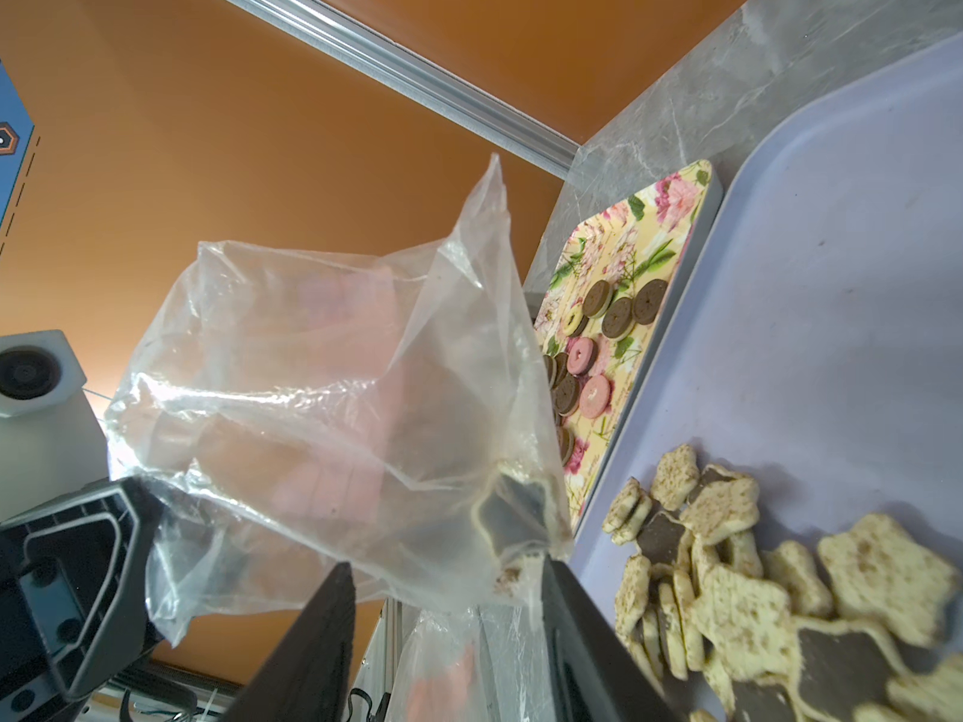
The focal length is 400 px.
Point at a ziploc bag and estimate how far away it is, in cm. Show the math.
Location: (330, 417)
Edges: (113, 465), (543, 370)
Size in the image = √((543 - 113)² + (465 - 370)²) = 440 px
Real size ≈ 13.7 cm
Depth = focal length · real size / size in the image = 400 · 13.7 / 440 = 12.5 cm
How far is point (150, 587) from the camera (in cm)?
12.9
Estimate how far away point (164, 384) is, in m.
0.127
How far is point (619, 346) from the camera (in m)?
0.297
